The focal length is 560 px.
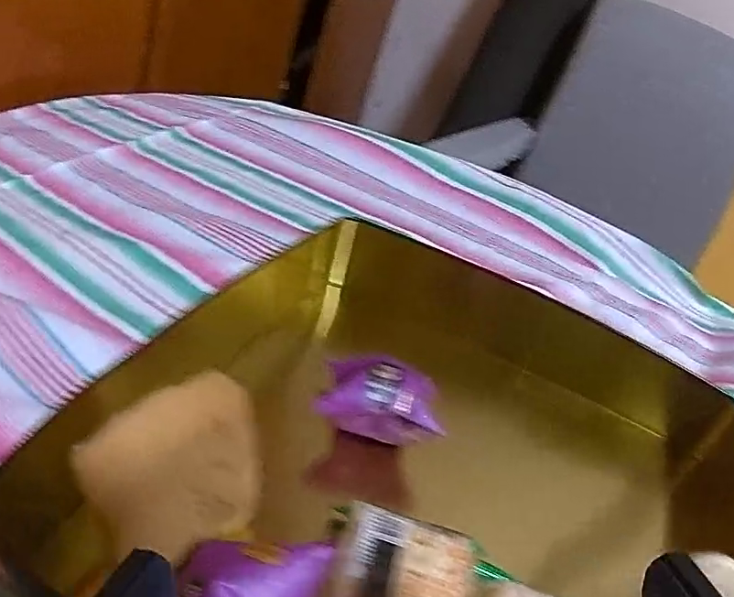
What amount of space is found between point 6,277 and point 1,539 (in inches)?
9.01

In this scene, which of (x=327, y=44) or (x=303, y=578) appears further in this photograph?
(x=327, y=44)

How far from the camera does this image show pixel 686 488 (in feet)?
0.927

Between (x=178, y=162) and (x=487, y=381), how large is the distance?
34.2 centimetres

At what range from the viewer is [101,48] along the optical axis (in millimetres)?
680

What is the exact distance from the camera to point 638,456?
11.75 inches

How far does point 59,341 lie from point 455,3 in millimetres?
1296

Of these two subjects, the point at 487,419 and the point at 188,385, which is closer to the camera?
the point at 188,385

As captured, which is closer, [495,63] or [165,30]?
[165,30]

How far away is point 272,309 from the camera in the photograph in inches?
12.06

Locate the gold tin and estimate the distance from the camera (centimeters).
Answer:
(531,336), 33.1 centimeters

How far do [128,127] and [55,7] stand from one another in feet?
0.835

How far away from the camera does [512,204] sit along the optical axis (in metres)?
0.526

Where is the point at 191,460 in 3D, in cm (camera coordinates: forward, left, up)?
(15.8, 5.3, -4.7)

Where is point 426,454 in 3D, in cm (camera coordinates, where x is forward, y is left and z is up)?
(26.6, -2.9, -7.6)

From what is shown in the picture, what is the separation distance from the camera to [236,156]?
1.714 ft

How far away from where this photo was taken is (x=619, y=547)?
0.238 m

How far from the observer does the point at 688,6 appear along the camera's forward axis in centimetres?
97.5
